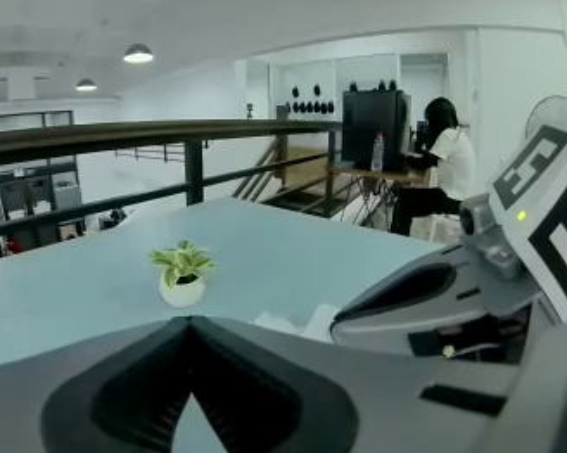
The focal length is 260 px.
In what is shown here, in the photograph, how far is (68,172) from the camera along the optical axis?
17.049 ft

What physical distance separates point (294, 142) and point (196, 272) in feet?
14.707

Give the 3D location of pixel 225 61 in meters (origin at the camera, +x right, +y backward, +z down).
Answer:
(-0.827, -3.882, -2.829)

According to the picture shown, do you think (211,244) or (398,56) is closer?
(211,244)

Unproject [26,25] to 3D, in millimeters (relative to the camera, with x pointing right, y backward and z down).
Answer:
(-4152, -2161, -3523)

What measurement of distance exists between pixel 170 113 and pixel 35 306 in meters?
5.621

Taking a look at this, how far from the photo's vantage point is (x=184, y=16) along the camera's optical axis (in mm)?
3500

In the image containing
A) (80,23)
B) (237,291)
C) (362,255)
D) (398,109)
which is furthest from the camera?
(80,23)

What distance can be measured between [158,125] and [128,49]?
3.894 metres

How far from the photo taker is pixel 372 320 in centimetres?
17.4

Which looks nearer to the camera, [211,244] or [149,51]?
[211,244]

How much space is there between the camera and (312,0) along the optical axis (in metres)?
2.747

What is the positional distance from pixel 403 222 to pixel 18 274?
2357 mm

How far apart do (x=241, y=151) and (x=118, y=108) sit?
187.41 inches

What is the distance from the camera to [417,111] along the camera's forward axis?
453.7 cm

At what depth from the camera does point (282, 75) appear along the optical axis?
16.838 ft

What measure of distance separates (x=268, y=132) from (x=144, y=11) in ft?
14.899

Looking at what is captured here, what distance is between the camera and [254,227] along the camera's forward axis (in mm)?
650

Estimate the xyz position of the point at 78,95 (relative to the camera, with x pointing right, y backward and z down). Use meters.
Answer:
(-4.797, -4.456, -3.183)

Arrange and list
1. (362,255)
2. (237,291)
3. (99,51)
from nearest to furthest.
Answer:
(237,291) → (362,255) → (99,51)

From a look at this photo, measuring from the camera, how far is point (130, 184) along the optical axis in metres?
5.274

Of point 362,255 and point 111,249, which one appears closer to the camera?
point 111,249

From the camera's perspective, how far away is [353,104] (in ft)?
5.325
